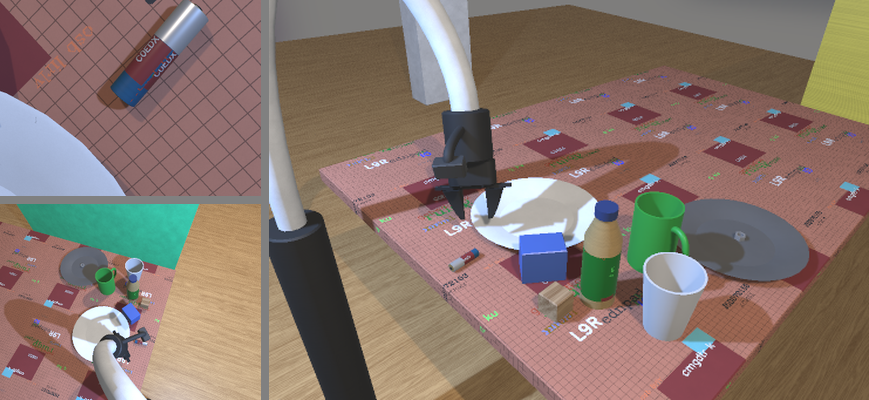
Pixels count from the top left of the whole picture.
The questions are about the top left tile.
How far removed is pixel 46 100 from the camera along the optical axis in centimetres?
15.9

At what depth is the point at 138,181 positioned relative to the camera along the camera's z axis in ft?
0.517

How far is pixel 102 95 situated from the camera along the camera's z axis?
0.510ft

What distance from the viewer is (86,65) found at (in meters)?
0.155

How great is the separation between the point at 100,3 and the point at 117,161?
0.247ft

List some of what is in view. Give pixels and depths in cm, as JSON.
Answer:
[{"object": "battery", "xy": [159, 53], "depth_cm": 13.6}]

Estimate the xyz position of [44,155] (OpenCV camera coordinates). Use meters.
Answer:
(-0.039, 0.026, 0.147)

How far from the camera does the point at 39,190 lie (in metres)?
0.155

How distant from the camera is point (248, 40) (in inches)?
5.69

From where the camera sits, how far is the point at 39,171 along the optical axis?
151 millimetres

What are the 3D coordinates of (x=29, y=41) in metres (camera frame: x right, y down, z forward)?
(-0.049, -0.027, 0.157)

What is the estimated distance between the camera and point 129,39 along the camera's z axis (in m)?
0.151
